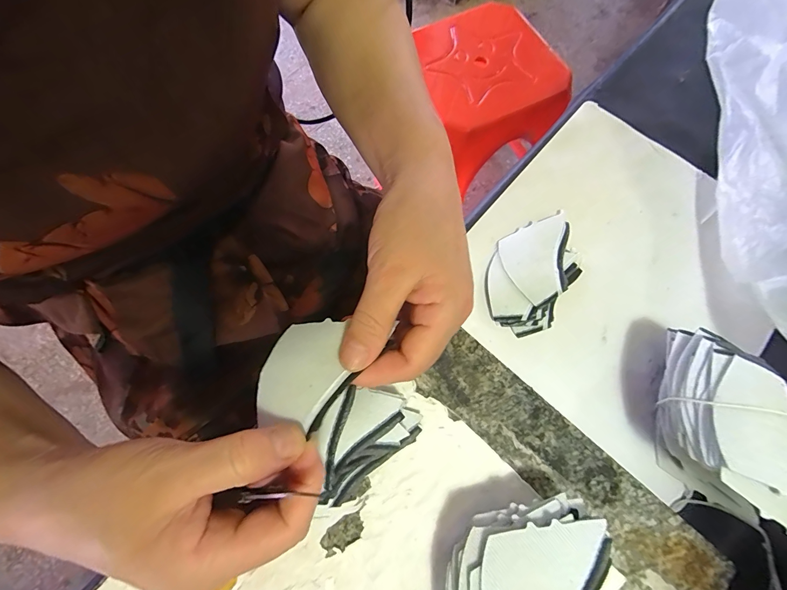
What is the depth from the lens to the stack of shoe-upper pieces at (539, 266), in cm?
32.6
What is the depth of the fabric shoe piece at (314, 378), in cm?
20.6
